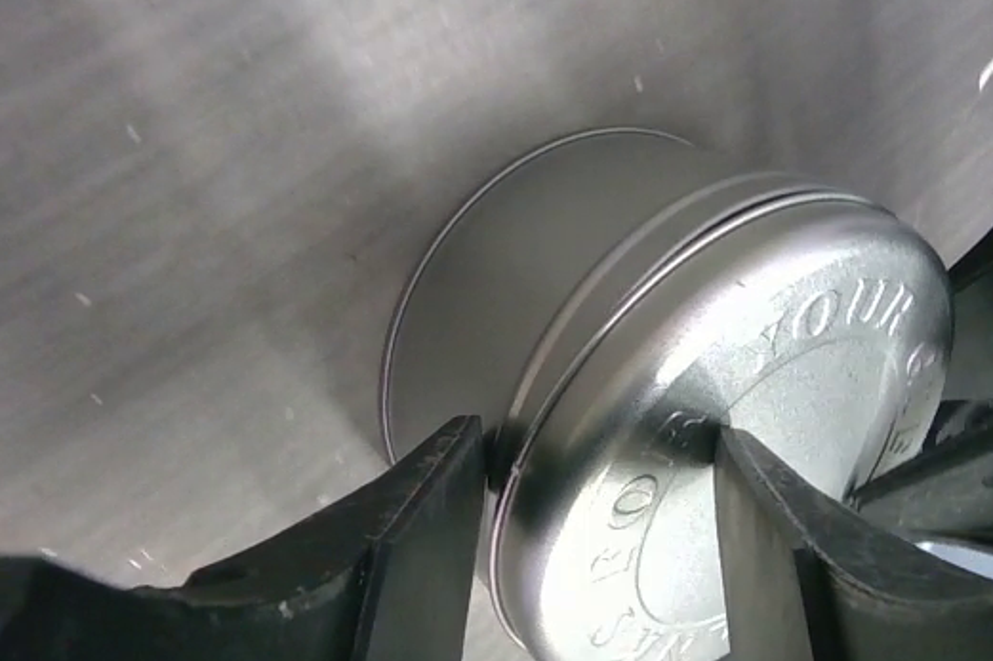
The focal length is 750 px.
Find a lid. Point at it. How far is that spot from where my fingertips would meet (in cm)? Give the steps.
Where the fingertips would meet: pixel (595, 434), depth: about 14.9 cm
Lid: pixel (799, 326), depth: about 14.9 cm
Forward = object depth - fingertip depth = 14.9 - 14.9 = 0.0 cm
Right of the fingertips: about 4.0 cm
Down from the fingertips: about -2.1 cm
Straight-line distance = sqrt(forward^2 + right^2 + down^2) = sqrt(0.0^2 + 4.0^2 + (-2.1)^2) = 4.5 cm
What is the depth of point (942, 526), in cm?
19.4
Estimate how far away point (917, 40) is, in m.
0.265
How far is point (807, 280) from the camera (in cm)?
14.3
